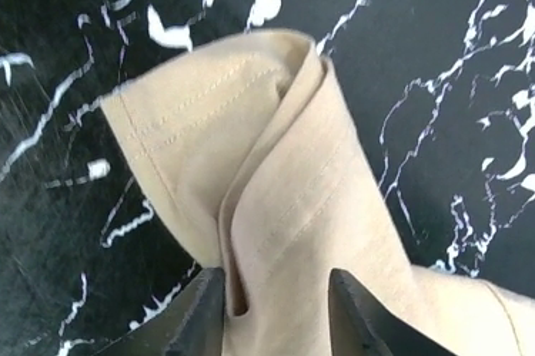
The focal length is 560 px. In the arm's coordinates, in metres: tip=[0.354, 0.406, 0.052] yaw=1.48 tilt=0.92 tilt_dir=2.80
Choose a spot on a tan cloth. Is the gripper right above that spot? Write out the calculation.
Tan cloth: at (236, 134)
Spot straight below the gripper: (260, 278)
Gap right in the image ≈ -0.005 m
Gap up in the image ≈ 0.043 m
Image right, in the arm's axes = (cos(yaw), sin(yaw)) = (cos(1.48), sin(1.48)) = (0.091, 0.996)
Image up, in the arm's axes = (-sin(yaw), cos(yaw)) = (-0.996, 0.091)
Move = gap right · image right + gap up · image up = -0.005 · (0.091, 0.996) + 0.043 · (-0.996, 0.091) = (-0.043, -0.001) m
Goal = tip + move = (0.354, 0.406) + (-0.043, -0.001) = (0.311, 0.405) m
Distance to move = √((-0.043)² + (-0.001)²) = 0.043 m
Lined up (within 0.02 m)? 0.043 ≥ 0.02, so no
